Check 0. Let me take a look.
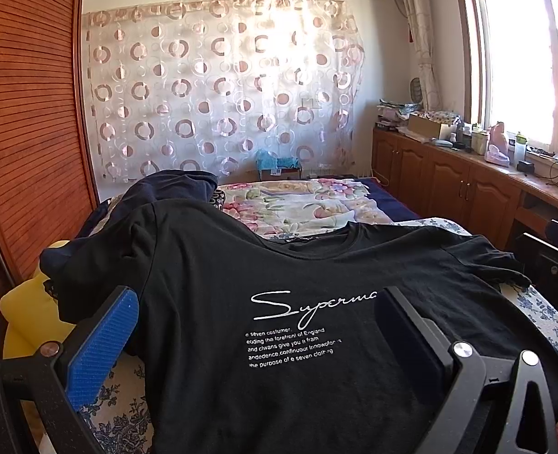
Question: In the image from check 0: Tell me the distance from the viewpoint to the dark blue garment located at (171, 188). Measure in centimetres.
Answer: 40.2

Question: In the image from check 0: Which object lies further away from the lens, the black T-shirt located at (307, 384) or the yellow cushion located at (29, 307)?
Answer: yellow cushion

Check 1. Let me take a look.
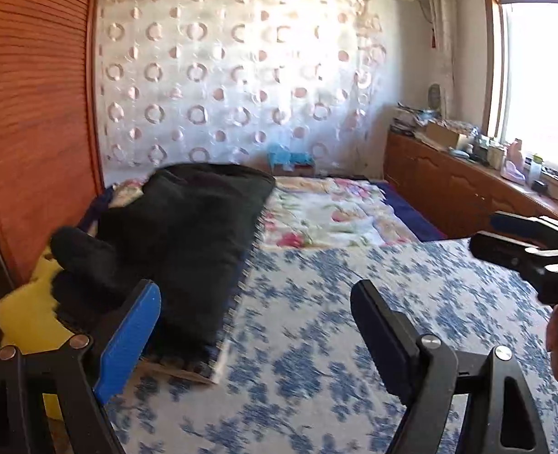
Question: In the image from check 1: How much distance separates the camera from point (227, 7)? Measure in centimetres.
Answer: 152.6

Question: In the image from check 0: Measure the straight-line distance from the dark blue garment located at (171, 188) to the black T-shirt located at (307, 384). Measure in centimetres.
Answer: 32.8

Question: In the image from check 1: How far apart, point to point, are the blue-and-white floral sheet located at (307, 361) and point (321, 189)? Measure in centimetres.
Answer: 122.3

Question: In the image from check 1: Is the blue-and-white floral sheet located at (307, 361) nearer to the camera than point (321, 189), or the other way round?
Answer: blue-and-white floral sheet located at (307, 361)

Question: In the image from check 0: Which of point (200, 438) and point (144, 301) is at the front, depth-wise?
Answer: point (200, 438)

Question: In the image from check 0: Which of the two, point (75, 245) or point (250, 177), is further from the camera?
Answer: point (250, 177)

